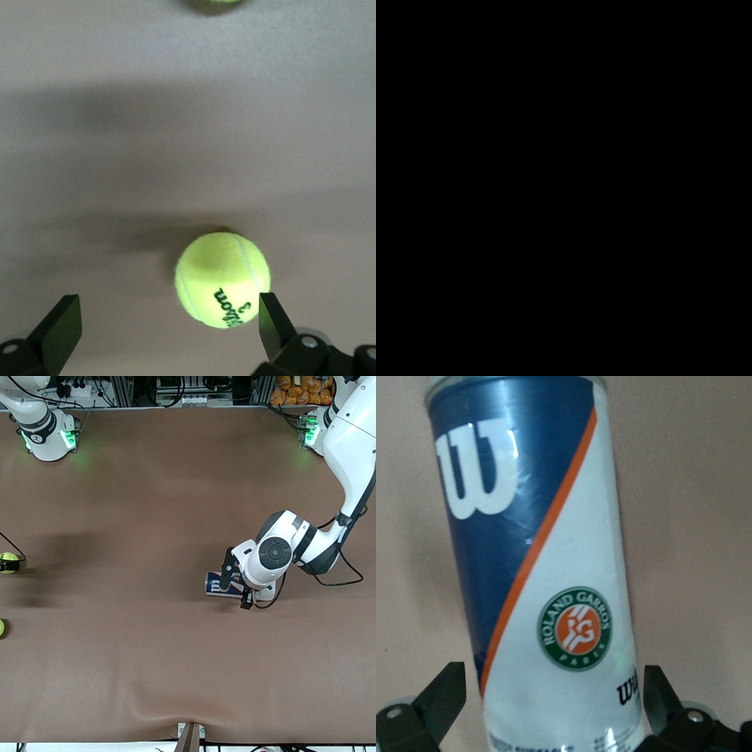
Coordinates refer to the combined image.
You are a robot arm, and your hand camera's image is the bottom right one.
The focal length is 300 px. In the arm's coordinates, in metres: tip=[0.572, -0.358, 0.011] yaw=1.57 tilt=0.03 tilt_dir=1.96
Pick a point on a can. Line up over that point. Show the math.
Can: pixel (538, 565)
Spot straight below the gripper: (554, 682)
Error right in the picture ≈ -0.002 m
Error up in the picture ≈ 0.068 m
Picture right, in the arm's axes = (cos(yaw), sin(yaw)) = (cos(1.57), sin(1.57)) = (0.001, 1.000)
Picture up, in the arm's axes = (-sin(yaw), cos(yaw)) = (-1.000, 0.001)
Move = error right × picture right + error up × picture up = -0.002 × (0.001, 1.000) + 0.068 × (-1.000, 0.001) = (-0.068, -0.002) m
Target = tip + move = (0.572, -0.358) + (-0.068, -0.002) = (0.504, -0.360) m
Length of the move = √((-0.068)² + (-0.002)²) = 0.068 m
Lined up already (within 0.02 m)? 0.068 ≥ 0.02, so no
